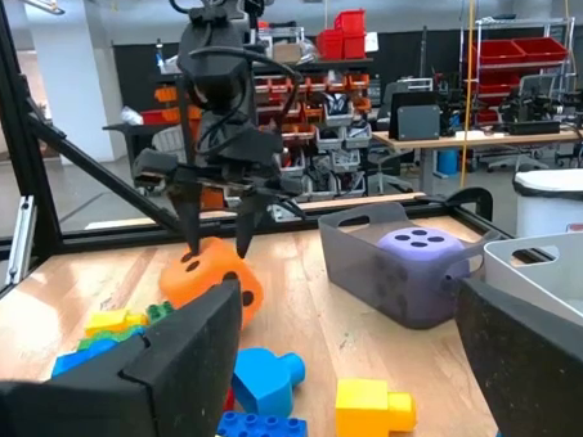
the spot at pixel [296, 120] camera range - 241 cm.
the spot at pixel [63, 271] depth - 65 cm.
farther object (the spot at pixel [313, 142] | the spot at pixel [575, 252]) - The spot at pixel [313, 142].
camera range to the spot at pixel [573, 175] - 205 cm.
